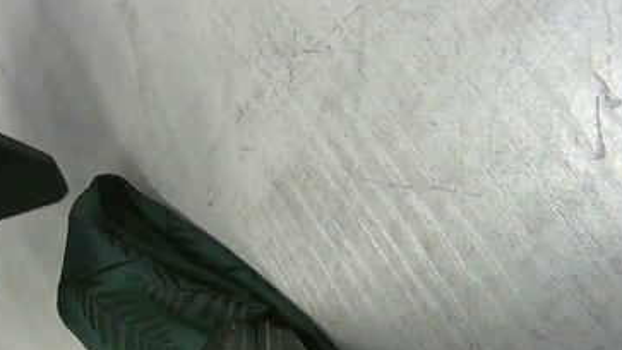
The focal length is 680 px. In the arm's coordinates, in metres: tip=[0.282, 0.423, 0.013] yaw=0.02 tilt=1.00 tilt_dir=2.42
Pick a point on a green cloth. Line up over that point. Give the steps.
Green cloth: pixel (149, 285)
Spot straight below the gripper: (261, 324)
Offset right in the picture ≈ -0.032 m
Offset up in the picture ≈ 0.003 m
Picture right, in the arm's axes = (cos(yaw), sin(yaw)) = (cos(0.02), sin(0.02)) = (1.000, 0.020)
Picture up, in the arm's axes = (-sin(yaw), cos(yaw)) = (-0.020, 1.000)
Move = offset right * picture right + offset up * picture up = -0.032 * (1.000, 0.020) + 0.003 * (-0.020, 1.000) = (-0.032, 0.002) m
Goal = tip + move = (0.282, 0.423) + (-0.032, 0.002) = (0.250, 0.425) m
Distance to move = sqrt((-0.032)^2 + 0.002^2) = 0.032 m
Lined up already (within 0.02 m)? 0.032 >= 0.02, so no
